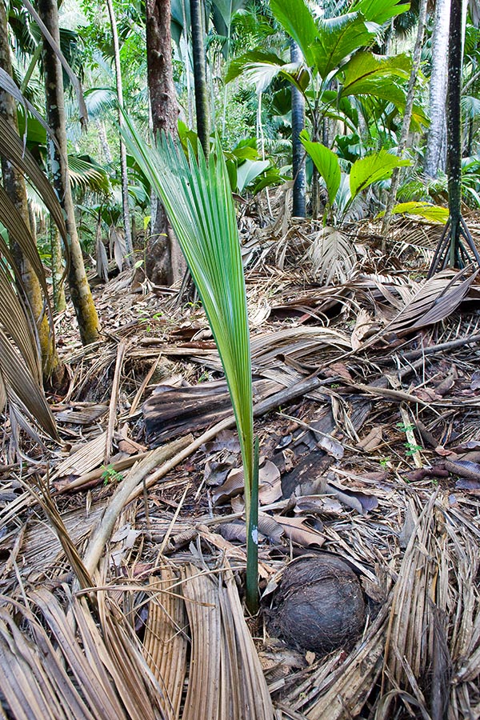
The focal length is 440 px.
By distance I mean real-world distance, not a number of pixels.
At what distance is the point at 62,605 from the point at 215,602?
12.4 inches

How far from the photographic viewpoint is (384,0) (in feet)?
10.2

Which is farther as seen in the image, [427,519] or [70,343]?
[70,343]

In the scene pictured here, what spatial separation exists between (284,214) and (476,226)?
1482 mm

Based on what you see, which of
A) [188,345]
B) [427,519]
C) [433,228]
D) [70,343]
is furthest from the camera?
[433,228]

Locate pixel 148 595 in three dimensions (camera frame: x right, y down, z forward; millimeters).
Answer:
(-211, 542, 1001)

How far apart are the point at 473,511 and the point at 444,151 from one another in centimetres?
986

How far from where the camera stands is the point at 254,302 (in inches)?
103

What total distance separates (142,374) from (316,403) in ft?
2.91

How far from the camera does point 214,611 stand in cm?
92

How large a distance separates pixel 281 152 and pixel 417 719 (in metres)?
10.9

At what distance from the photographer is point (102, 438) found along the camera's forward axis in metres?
1.76

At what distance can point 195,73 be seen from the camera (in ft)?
9.54

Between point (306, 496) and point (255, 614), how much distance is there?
0.40 metres

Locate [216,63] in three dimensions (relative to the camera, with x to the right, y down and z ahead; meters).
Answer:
(-0.84, -10.53, 15.48)

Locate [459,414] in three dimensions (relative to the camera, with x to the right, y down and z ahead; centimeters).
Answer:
(78, 19, 154)

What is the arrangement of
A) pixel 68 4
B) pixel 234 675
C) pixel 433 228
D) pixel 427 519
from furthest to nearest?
1. pixel 68 4
2. pixel 433 228
3. pixel 427 519
4. pixel 234 675

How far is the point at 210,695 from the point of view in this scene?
2.47 ft

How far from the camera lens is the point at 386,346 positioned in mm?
1890

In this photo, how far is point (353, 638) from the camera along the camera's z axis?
0.90m

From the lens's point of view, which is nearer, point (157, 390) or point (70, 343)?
point (157, 390)

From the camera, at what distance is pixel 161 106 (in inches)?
137

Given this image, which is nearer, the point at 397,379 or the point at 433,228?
the point at 397,379
